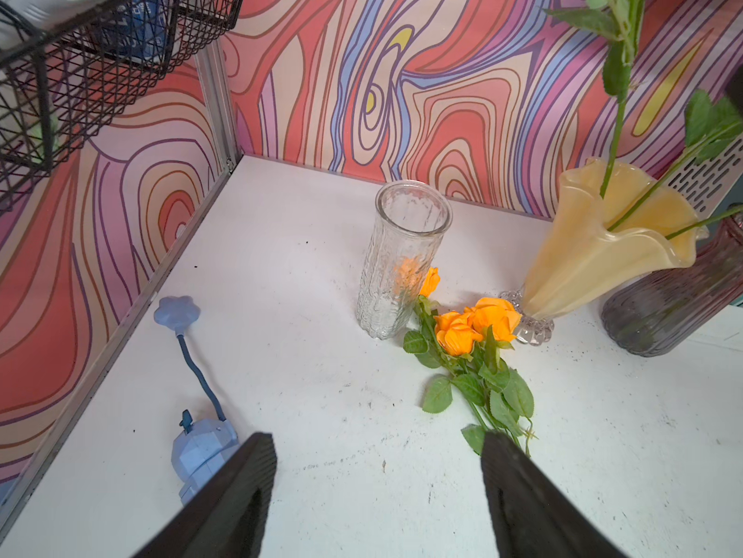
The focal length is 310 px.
What's the along-axis gap between the gripper tips and the blue flower-shaped toy at pixel (204, 444), in inches? Digits only.
=> 4.9
Where does the creamy yellow ruffled vase at pixel (604, 251) sit laterally compared with the fingertips, in inches?
=> right by 8.9
Determine the axial distance between the fingertips and the creamy yellow ruffled vase at pixel (604, 251). Measure in inches. Digits only.
=> 8.6
Give me the side offset to the blue flower-shaped toy at pixel (204, 444), measured from the fingertips. Measure in inches.
=> left by 6.1
